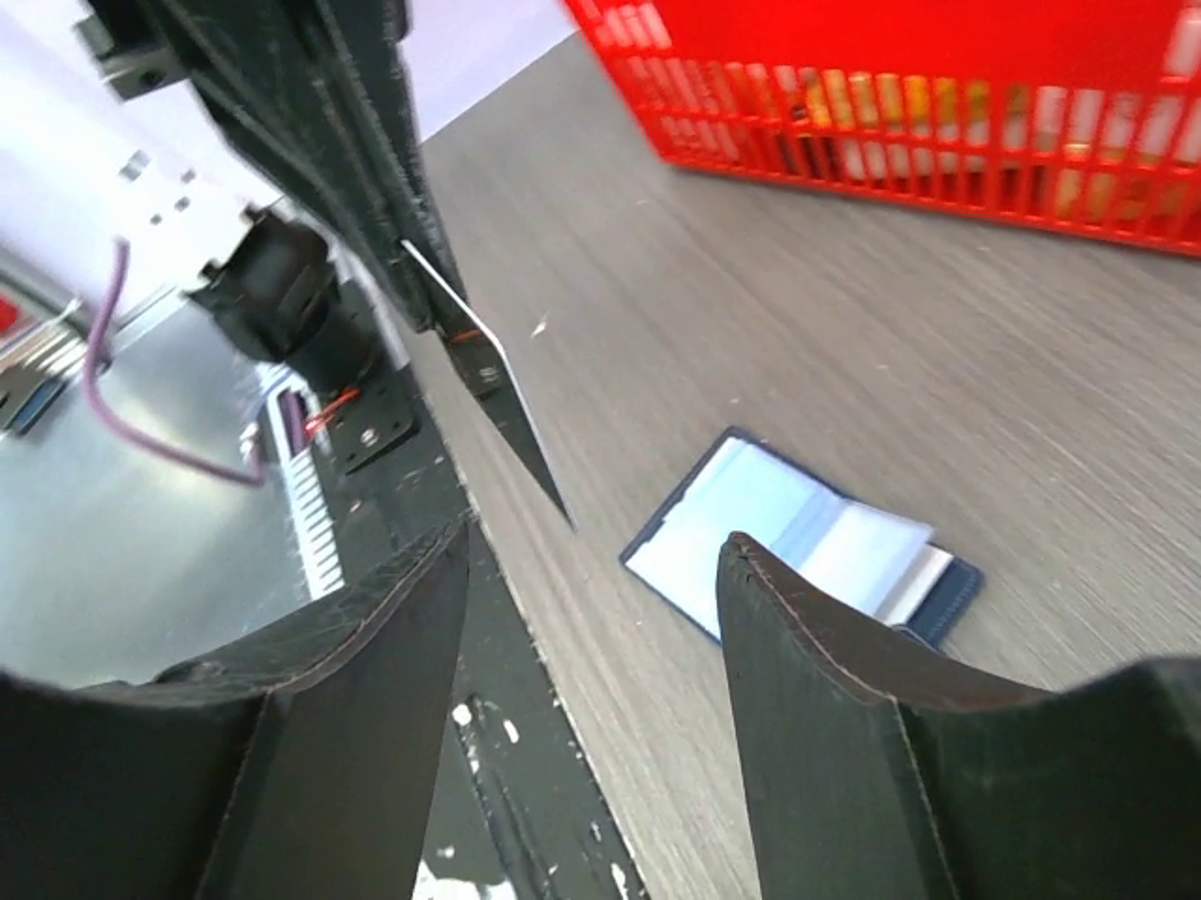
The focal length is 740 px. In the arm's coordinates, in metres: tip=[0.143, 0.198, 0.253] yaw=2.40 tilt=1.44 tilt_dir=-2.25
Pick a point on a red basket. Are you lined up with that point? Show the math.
Red basket: pixel (1048, 117)
Where the gripper would land if lowered vertically: (794, 740)
Offset right in the picture ≈ 0.164 m
Offset up in the picture ≈ 0.245 m
Picture right, in the arm's axes = (cos(yaw), sin(yaw)) = (cos(2.40), sin(2.40)) = (-0.737, 0.675)
Picture up, in the arm's axes = (-sin(yaw), cos(yaw)) = (-0.675, -0.737)
Move = offset right × picture right + offset up × picture up = 0.164 × (-0.737, 0.675) + 0.245 × (-0.675, -0.737) = (-0.286, -0.070) m
Goal = tip + move = (0.143, 0.198) + (-0.286, -0.070) = (-0.143, 0.128) m
Length of the move = √((-0.286)² + (-0.070)²) = 0.294 m
Lined up (within 0.02 m)? 0.294 ≥ 0.02, so no
